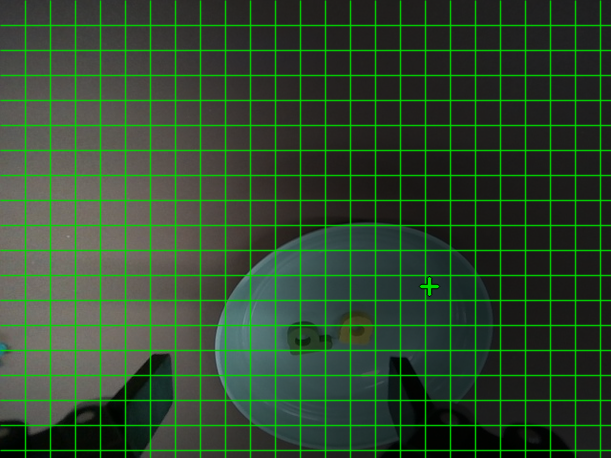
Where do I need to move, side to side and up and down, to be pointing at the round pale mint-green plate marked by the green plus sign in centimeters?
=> right by 10.1, up by 0.6
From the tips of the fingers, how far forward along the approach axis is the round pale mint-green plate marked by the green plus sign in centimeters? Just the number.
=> 10.8
